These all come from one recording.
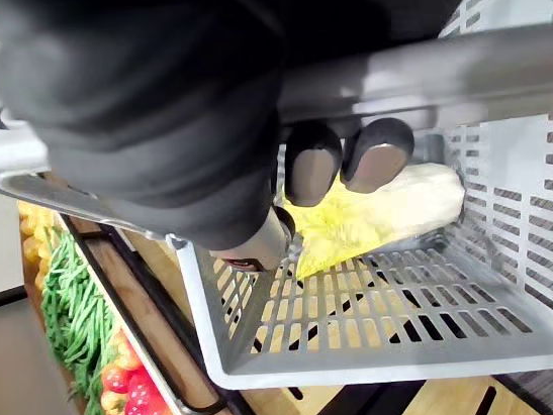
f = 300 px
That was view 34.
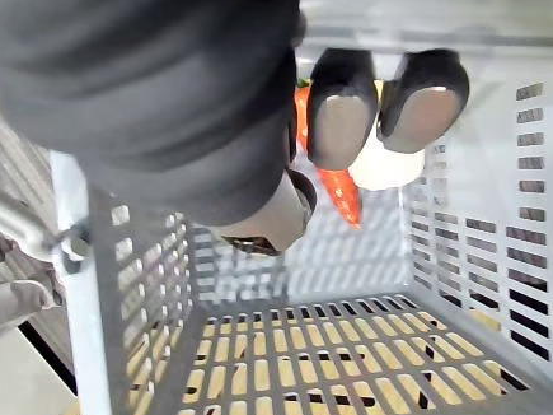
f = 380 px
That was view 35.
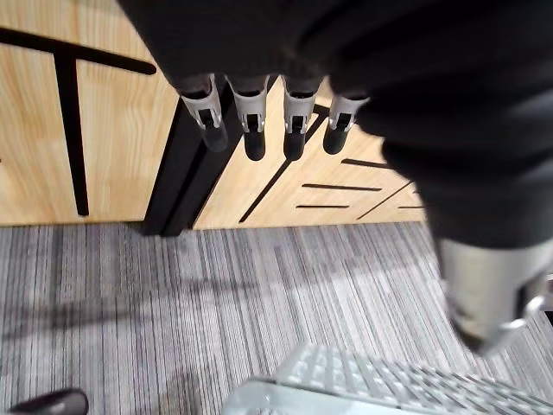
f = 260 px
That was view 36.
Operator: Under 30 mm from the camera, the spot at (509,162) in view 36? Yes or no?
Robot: No.
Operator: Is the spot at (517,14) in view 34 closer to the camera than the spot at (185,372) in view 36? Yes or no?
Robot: Yes.
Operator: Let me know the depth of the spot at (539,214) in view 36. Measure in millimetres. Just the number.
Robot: 65
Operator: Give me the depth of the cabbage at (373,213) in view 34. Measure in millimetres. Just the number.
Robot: 349
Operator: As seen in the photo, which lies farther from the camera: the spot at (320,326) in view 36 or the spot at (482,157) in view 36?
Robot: spot at (320,326) in view 36
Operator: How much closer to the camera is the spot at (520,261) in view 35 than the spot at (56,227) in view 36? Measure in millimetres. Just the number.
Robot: 335
